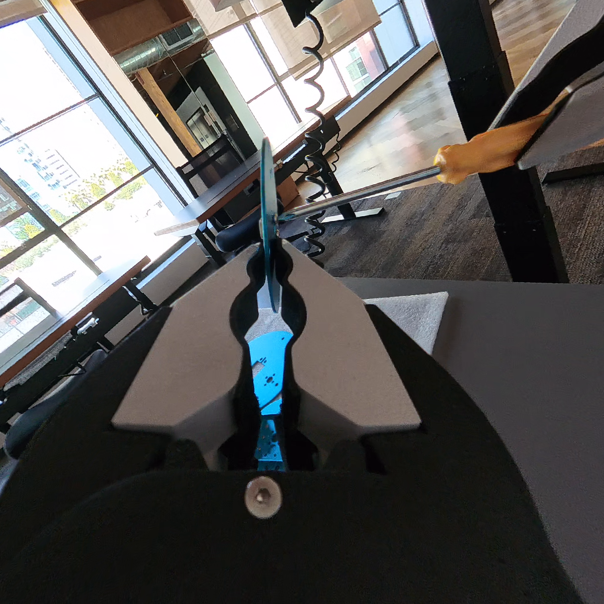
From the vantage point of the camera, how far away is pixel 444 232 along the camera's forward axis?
5.505ft

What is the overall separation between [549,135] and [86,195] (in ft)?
12.07

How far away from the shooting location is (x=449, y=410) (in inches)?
2.84

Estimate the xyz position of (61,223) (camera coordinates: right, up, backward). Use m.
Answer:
(-2.291, 0.753, -2.761)

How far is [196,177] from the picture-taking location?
227.4 centimetres

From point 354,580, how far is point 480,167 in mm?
148

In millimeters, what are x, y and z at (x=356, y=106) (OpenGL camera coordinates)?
(789, 3006, -4727)

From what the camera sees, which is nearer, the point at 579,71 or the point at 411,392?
the point at 411,392

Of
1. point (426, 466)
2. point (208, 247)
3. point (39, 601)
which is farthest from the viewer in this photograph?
point (208, 247)

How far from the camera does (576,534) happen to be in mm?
168

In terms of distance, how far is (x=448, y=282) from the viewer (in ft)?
1.08

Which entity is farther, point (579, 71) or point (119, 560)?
point (579, 71)

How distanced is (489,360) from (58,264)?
139.94 inches

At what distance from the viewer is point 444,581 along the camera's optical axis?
48 mm

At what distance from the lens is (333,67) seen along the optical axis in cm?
467.1

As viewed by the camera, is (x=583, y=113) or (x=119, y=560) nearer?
(x=119, y=560)

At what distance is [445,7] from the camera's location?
0.46 metres

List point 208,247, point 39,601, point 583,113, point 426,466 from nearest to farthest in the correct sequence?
1. point 39,601
2. point 426,466
3. point 583,113
4. point 208,247

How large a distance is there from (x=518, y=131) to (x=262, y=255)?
11.7 cm

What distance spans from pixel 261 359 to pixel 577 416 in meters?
0.28

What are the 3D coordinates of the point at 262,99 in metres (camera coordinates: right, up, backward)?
(-0.558, 2.736, -4.019)

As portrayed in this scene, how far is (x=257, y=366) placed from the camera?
0.39 m

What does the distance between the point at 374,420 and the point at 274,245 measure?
79 millimetres
